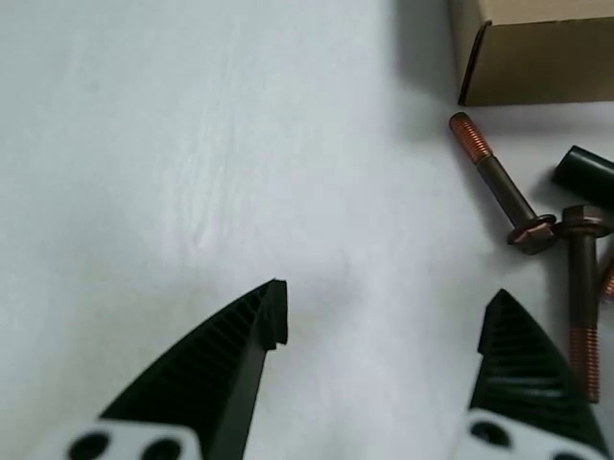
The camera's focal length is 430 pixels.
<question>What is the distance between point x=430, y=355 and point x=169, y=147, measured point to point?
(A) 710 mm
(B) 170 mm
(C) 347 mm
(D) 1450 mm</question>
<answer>B</answer>
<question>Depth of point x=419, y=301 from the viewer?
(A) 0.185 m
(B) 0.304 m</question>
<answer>A</answer>
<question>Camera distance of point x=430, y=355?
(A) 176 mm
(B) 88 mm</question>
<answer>A</answer>
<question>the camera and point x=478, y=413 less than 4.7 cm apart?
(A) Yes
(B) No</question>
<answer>B</answer>
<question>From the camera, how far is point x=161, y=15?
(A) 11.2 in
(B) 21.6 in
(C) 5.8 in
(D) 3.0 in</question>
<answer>A</answer>
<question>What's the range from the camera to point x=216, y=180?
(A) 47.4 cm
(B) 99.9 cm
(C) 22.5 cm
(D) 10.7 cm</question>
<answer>C</answer>
